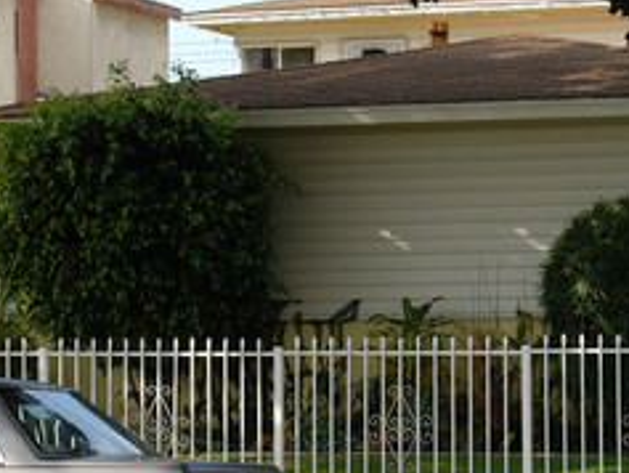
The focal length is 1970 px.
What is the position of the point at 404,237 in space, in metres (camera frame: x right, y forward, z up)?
(0.96, 20.99, -0.01)

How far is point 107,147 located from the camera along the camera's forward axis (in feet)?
63.4

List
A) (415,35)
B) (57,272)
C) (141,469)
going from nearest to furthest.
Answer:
(141,469), (57,272), (415,35)

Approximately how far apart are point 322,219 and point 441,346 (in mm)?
2078

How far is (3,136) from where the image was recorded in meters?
19.6

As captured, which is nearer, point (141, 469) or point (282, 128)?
point (141, 469)

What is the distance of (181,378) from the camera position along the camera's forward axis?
19.2 m

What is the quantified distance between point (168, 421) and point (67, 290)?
1.65m

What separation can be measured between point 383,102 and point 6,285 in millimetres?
4236

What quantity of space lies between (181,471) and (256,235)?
9401 millimetres

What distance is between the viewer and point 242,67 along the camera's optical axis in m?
35.6

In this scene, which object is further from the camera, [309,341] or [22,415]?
[309,341]

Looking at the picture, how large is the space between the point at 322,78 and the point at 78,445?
1173cm

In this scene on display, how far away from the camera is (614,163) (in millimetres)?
20297

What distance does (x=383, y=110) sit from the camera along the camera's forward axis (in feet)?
66.5

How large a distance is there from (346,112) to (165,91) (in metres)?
1.88

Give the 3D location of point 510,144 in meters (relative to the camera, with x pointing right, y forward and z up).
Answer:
(2.06, 20.63, 0.96)

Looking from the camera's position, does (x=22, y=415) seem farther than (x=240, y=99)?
No

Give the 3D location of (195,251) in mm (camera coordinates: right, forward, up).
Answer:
(-1151, 19272, -143)

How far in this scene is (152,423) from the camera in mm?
18639

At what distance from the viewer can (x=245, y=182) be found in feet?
65.0

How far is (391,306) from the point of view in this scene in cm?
2094

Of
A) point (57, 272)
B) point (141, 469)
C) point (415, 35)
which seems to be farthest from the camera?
point (415, 35)
